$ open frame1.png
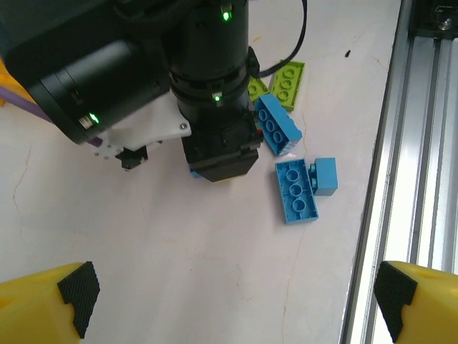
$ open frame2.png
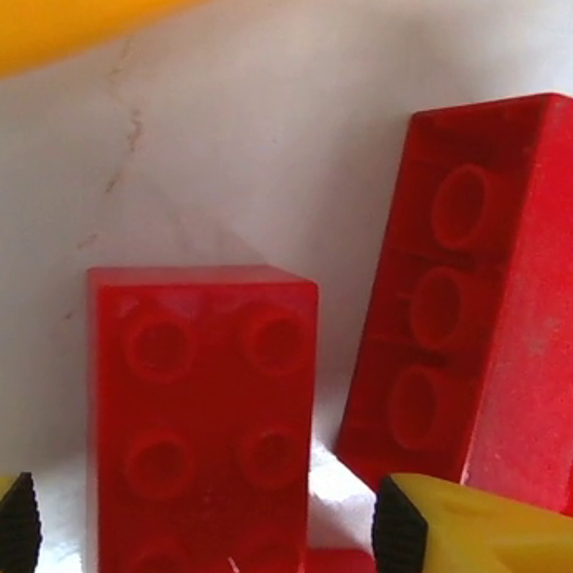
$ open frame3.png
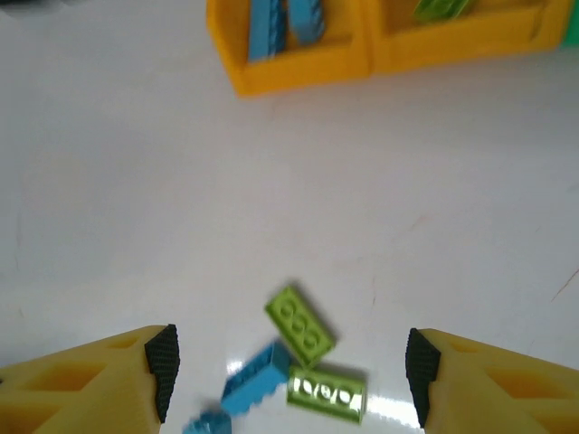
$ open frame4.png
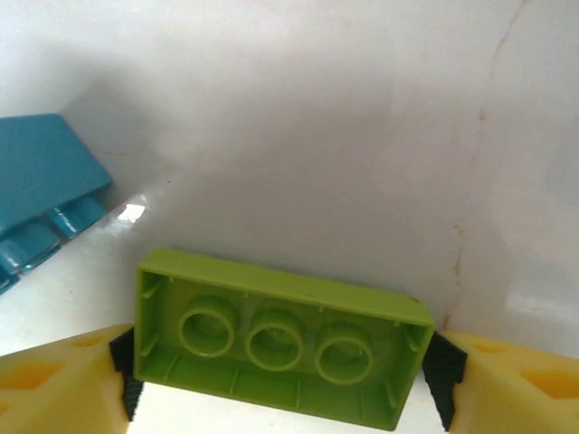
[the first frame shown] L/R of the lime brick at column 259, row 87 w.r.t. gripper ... Right.
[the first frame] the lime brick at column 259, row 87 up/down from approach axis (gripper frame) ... 1.5 cm up.
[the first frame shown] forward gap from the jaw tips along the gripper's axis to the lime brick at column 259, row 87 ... 28.8 cm.
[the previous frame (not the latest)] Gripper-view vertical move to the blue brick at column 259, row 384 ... Down.
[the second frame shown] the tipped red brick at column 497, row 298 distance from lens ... 8.8 cm.
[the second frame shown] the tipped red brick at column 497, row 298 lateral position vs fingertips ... 4.0 cm to the right.
